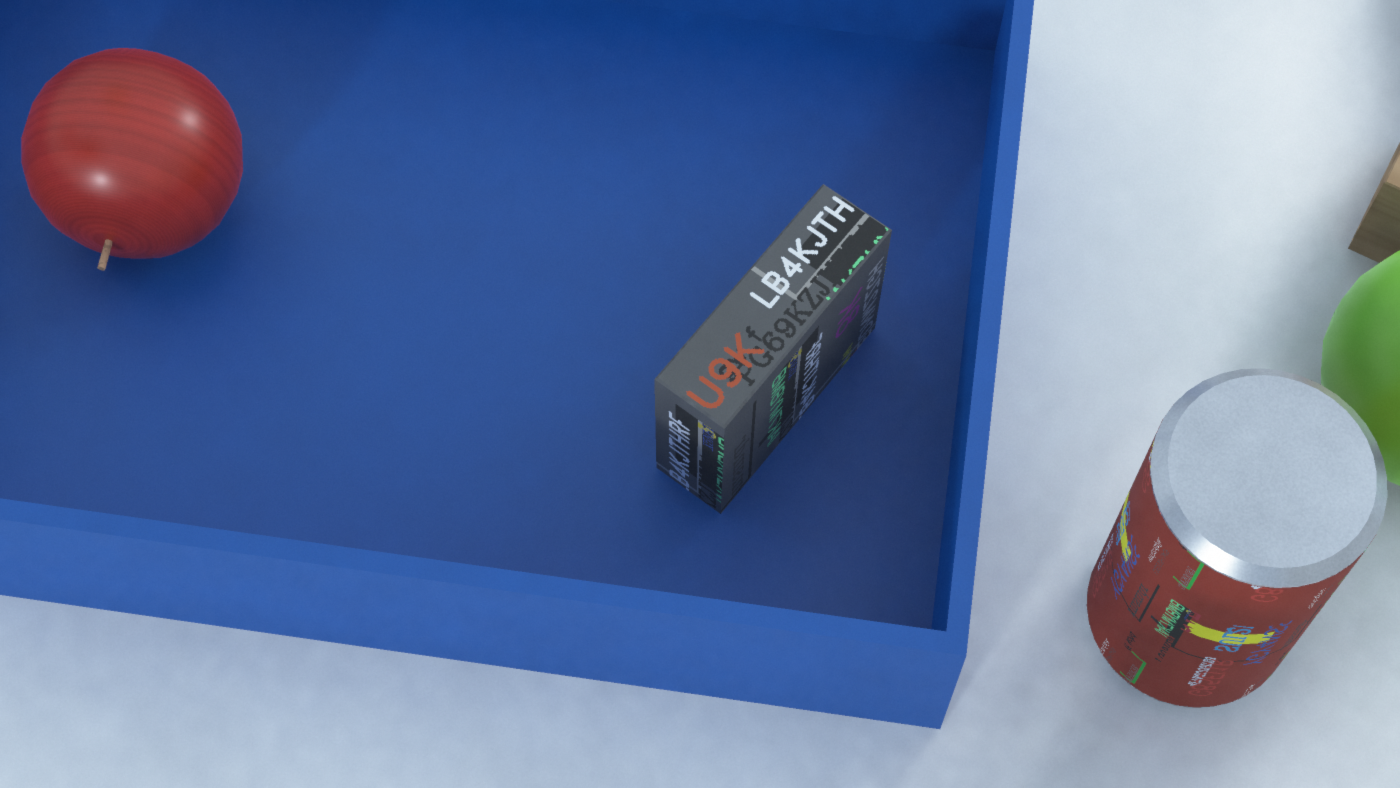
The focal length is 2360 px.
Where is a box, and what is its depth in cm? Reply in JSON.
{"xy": [770, 348], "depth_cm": 72.1}
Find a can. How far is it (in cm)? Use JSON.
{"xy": [1234, 535], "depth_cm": 64.7}
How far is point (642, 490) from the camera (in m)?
0.779
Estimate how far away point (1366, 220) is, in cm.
80.2
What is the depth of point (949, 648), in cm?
68.2
